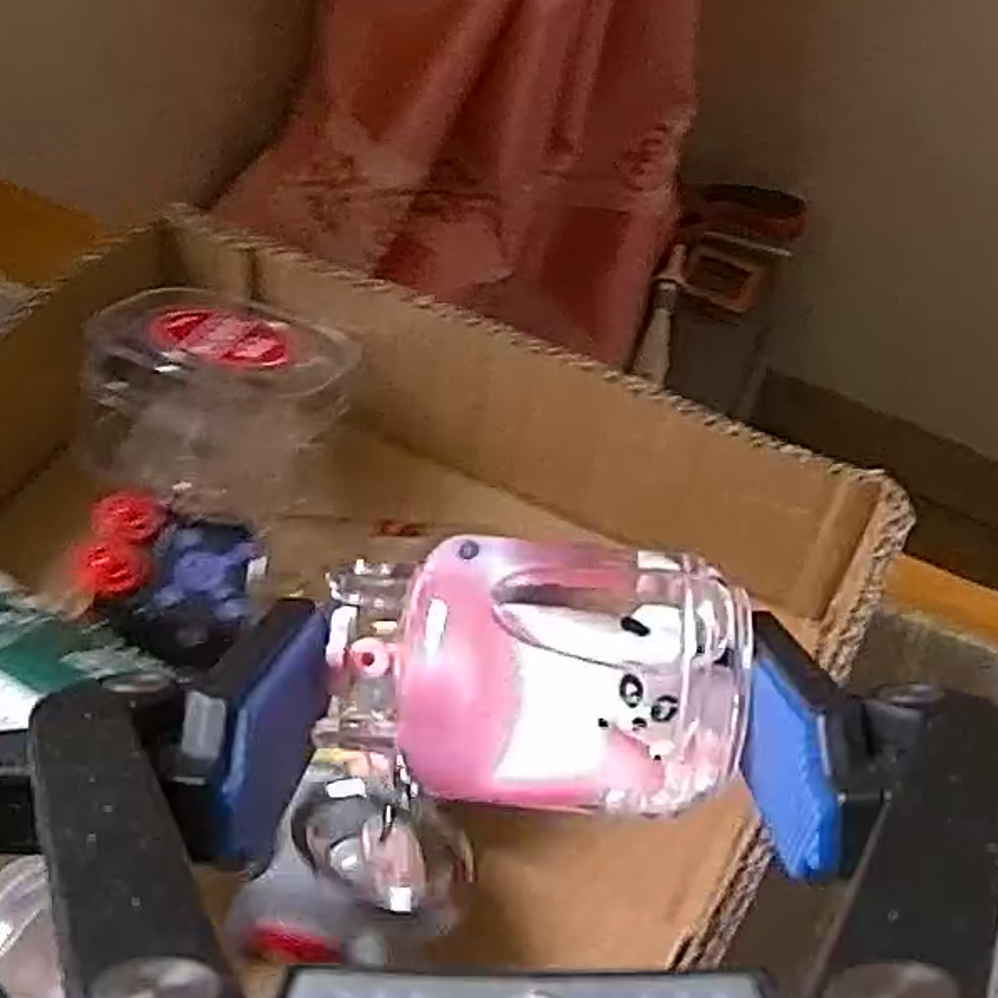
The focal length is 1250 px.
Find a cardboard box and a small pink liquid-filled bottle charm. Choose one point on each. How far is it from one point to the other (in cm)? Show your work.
Cardboard box: at (473, 431), depth ≈ 38.0 cm
Small pink liquid-filled bottle charm: at (556, 679), depth ≈ 12.2 cm
Gap in the image plane ≈ 2.0 cm
Depth gap = 38.0 − 12.2 = 25.8 cm
Distance = √(gap in the image plane² + depth gap²) = √(2.0² + 25.8²) = 25.9 cm
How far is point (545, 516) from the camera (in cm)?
38.3
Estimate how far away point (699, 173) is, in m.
1.07
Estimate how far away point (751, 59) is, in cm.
99.5
